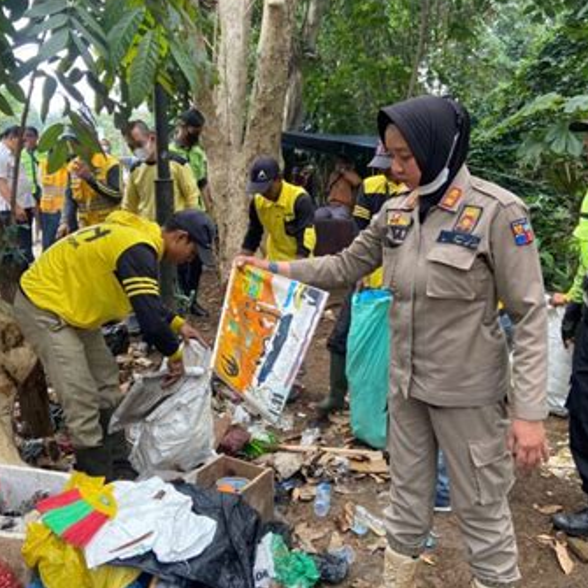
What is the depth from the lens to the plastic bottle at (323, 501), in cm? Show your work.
Opposite edges: (324, 481), (321, 517)
Physical size across the line of sight ≈ 19.7 cm
Apparent size = √((324 − 321)² + (517 − 481)²) = 36 px
Focal length ≈ 680 px
Depth = focal length × physical size ÷ apparent size = 680 × 19.7 ÷ 36 = 372.1 cm
